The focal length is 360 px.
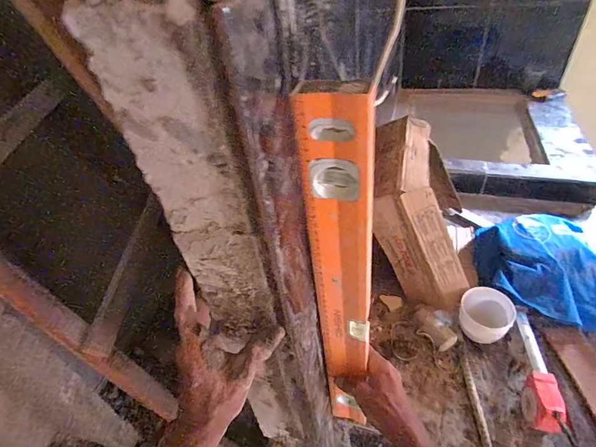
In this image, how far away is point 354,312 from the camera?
1.351 feet

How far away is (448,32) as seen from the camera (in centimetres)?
137.6

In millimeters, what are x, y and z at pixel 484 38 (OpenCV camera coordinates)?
(721, -716, 1374)

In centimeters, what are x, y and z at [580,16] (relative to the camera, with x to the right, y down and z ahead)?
(101.7, -74.4, 127.7)

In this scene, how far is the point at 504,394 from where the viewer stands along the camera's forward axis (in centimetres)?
65.1

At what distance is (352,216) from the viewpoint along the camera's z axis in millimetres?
314

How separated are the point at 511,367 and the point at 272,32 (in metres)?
0.755

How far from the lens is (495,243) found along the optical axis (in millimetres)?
825

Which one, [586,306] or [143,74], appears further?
[586,306]

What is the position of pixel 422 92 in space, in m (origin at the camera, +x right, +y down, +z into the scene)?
(0.517, -0.540, 1.470)

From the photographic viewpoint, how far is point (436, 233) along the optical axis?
2.210 ft

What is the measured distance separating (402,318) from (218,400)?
0.552m

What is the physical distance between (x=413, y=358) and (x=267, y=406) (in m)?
0.361

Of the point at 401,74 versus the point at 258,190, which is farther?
the point at 401,74

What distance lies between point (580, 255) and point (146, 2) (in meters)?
0.919

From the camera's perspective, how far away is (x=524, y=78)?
1.410m

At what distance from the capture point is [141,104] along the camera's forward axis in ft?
0.695

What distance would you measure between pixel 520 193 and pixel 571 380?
22.02 inches

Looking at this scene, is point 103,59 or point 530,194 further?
point 530,194

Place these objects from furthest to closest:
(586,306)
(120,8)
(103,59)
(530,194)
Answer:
(530,194) → (586,306) → (103,59) → (120,8)

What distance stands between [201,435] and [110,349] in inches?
27.30

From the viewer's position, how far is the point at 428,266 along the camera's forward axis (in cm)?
70.1

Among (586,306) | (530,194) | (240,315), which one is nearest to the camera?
(240,315)
